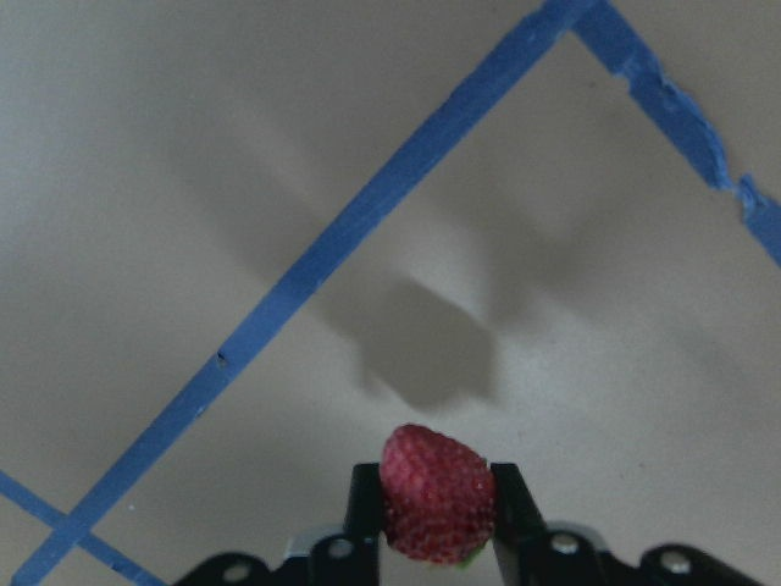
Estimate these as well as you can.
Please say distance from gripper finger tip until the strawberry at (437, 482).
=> 2.6 cm
